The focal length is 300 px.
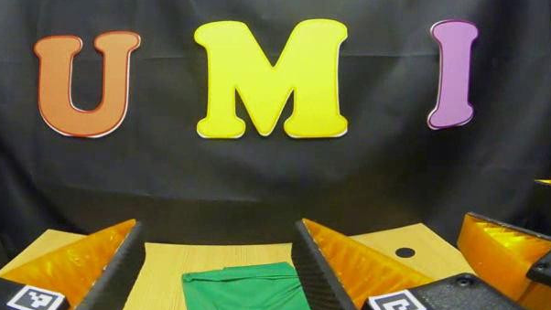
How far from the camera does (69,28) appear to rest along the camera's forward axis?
48.3 centimetres

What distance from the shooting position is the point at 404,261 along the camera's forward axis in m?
0.598

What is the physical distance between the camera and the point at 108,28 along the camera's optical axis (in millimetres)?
502

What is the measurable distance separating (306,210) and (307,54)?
1.330 feet

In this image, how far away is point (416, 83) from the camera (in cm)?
61.4

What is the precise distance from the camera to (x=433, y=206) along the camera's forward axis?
737 millimetres

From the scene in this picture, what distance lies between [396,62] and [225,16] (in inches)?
15.86

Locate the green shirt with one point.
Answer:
(247, 307)

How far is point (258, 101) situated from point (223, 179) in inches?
8.14

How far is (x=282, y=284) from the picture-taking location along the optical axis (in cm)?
56.4

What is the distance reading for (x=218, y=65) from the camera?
55.3 centimetres

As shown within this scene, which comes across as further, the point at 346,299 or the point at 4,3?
the point at 4,3

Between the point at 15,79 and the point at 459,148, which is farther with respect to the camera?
the point at 459,148

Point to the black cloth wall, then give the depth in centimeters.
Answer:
(282,195), 67.0 centimeters

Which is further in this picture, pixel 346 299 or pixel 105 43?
pixel 105 43

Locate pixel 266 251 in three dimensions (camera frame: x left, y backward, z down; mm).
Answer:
(13, -697, 273)

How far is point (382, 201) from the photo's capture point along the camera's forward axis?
71.5 cm

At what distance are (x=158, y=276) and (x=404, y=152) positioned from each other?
640 mm

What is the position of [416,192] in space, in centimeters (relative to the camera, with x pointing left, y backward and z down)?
(-37.4, -71.2, 12.7)
